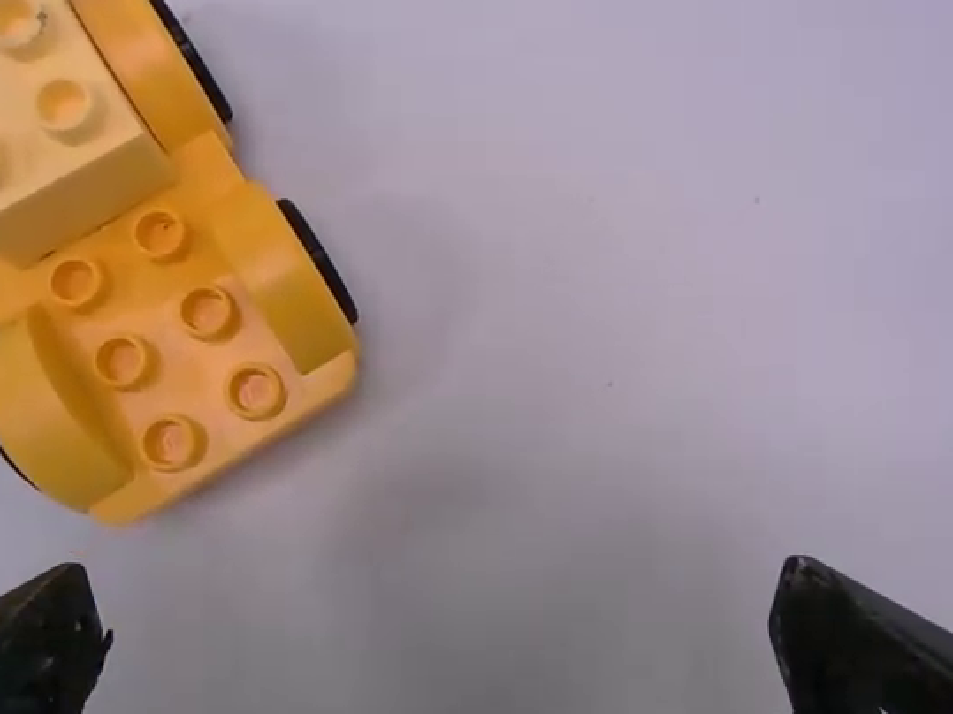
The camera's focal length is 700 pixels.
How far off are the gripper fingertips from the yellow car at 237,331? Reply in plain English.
Distance is 0.055 m.

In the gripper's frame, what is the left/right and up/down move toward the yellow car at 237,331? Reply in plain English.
The gripper should go 0.033 m to the left and 0.024 m up.

